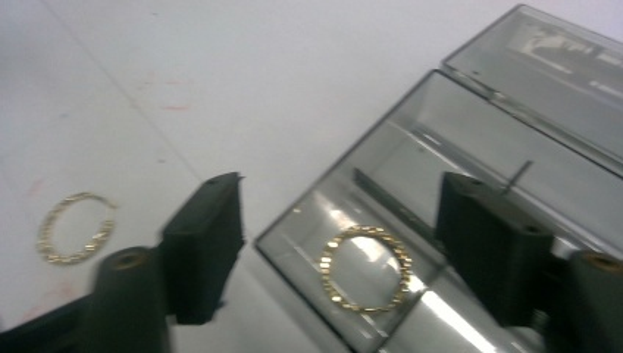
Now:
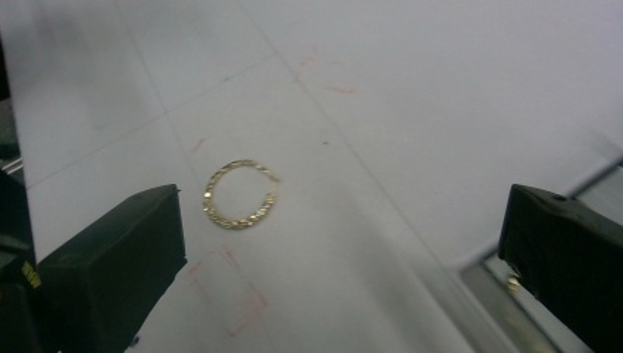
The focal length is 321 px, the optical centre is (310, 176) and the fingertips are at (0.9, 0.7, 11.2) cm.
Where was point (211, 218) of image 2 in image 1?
[48, 258]
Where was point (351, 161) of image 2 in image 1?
[186, 173]
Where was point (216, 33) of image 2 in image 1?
[53, 70]
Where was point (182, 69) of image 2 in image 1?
[16, 113]
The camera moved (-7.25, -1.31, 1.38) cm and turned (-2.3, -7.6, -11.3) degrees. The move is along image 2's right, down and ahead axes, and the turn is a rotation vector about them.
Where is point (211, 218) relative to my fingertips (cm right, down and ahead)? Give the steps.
Same point in image 1: (48, 258)
Lens distortion: small
Corrected for the turn = (48, 258) rotated by (2.3, 7.6, 11.3) degrees = (105, 194)
Parallax in x = 105 - 211 = -106 px
Pixels from centre = 105 - 310 = -205 px
Depth = (focal length * move right - pixels from centre * move ahead) / parallax = (321 * (-7.25) - (-205) * 1.38) / (-106) = (-2327.25 - (-282.9)) / (-106) = -2044.35 / (-106) = 19.3 cm
Right of the camera = (x - centre x) * depth / focal length = (211 - 310) * 19.3 / 321 = -6.0 cm
Down from the camera = (y - centre y) * depth / focal length = (218 - 176) * 19.3 / 321 = 2.5 cm
From the fingertips = (right, down, depth) - fingertips = (-6.0, 2.5, 19.3) - (0.9, 0.7, 11.2) = (-6.9, 1.8, 8.1) cm
Between the fingers? no
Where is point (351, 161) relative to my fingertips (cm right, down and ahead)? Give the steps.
Same point in image 1: (186, 173)
Lens distortion: small
Corrected for the turn = (186, 173) rotated by (2.3, 7.6, 11.3) degrees = (236, 141)
Parallax in x = 236 - 351 = -115 px
Pixels from centre = 236 - 310 = -74 px
Depth = (focal length * move right - pixels from centre * move ahead) / parallax = (321 * (-7.25) - (-74) * 1.38) / (-115) = (-2327.25 - (-102.12)) / (-115) = -2225.13 / (-115) = 19.3 cm
Right of the camera = (x - centre x) * depth / focal length = (351 - 310) * 19.3 / 321 = 2.5 cm
Down from the camera = (y - centre y) * depth / focal length = (161 - 176) * 19.3 / 321 = -0.9 cm
From the fingertips = (right, down, depth) - fingertips = (2.5, -0.9, 19.3) - (0.9, 0.7, 11.2) = (1.6, -1.6, 8.1) cm
Between the fingers? no
